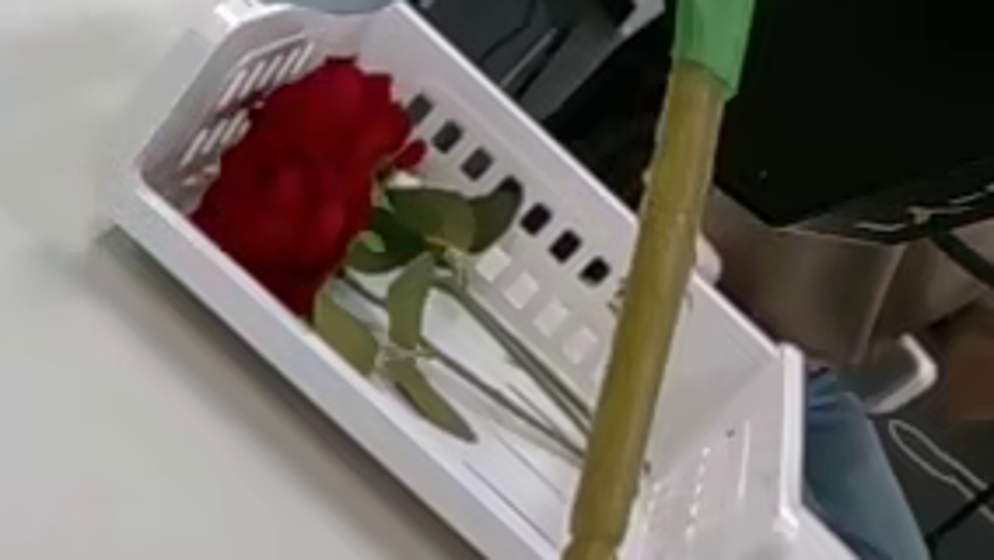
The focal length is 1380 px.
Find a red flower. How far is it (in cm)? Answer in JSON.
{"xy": [306, 176], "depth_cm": 66.0}
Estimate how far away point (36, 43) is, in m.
0.75
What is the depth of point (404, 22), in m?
0.84
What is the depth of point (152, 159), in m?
0.65
